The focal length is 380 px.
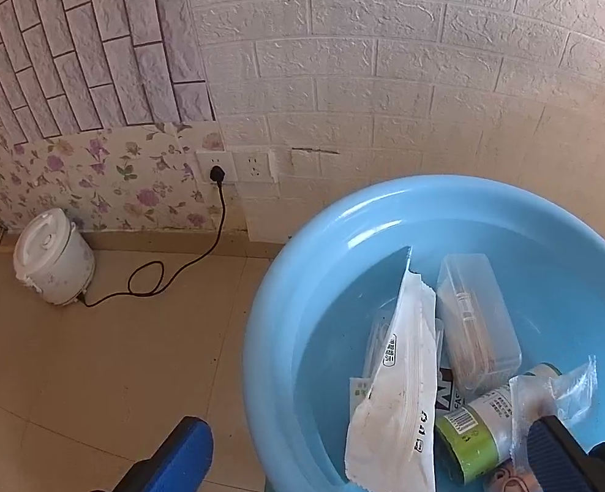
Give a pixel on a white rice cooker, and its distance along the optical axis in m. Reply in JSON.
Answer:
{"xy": [54, 257], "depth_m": 0.881}

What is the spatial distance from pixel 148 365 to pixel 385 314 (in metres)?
0.817

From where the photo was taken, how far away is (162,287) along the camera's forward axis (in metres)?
1.019

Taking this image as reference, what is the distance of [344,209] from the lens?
9.11 inches

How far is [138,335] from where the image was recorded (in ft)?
3.093

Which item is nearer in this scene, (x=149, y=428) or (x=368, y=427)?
(x=368, y=427)

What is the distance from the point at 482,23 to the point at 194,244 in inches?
33.91

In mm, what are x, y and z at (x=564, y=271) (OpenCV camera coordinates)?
(183, 11, 219)

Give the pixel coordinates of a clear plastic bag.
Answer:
[555, 392]

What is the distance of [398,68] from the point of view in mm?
553

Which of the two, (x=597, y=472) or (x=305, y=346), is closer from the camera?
(x=597, y=472)

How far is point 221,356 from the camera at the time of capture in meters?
0.884

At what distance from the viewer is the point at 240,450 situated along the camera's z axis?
0.750 m

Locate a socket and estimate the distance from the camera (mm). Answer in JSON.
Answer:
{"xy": [256, 166], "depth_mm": 783}

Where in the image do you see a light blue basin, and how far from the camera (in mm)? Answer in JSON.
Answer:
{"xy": [604, 288], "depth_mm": 193}

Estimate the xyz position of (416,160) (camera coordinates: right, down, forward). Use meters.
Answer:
(0.210, -0.169, 0.687)

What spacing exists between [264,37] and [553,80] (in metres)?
0.471

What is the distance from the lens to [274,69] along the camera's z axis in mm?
600

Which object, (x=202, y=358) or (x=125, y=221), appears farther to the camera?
(x=125, y=221)

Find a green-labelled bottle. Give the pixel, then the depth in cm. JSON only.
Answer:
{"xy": [475, 435], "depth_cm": 17.4}

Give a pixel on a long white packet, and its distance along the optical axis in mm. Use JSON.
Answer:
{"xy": [395, 416], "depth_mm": 152}

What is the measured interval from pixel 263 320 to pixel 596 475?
0.159 meters

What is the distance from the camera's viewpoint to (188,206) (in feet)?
3.038
